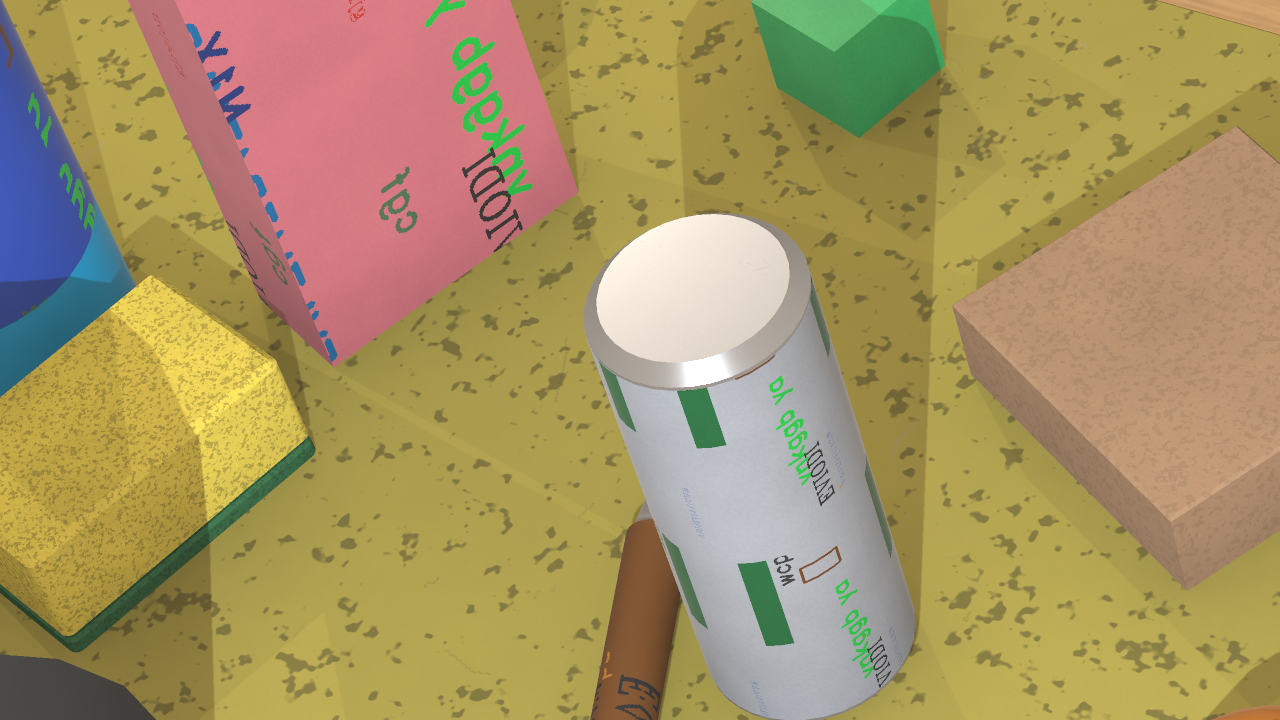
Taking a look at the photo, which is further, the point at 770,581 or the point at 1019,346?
the point at 1019,346

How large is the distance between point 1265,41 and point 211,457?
0.305 metres

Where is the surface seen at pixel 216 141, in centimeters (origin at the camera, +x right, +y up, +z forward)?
(-11.0, 5.7, 117.8)

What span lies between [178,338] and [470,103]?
0.099 meters

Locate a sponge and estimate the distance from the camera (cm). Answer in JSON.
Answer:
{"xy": [135, 457], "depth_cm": 116.7}

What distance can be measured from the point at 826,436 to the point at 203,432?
0.203 meters

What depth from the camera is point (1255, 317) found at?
1.122 metres

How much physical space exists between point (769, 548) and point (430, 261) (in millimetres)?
205

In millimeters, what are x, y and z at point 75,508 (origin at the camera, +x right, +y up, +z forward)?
(-145, -38, 1160)

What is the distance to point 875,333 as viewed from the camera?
1.187 meters

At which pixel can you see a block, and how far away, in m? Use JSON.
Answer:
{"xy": [850, 54], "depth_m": 1.217}

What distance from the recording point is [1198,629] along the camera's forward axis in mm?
1099

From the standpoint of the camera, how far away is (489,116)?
3.973 ft

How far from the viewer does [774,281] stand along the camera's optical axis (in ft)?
3.352

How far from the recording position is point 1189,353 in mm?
1119

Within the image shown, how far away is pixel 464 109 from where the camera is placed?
1204 mm

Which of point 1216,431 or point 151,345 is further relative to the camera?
point 151,345

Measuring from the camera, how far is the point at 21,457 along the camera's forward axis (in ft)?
3.860
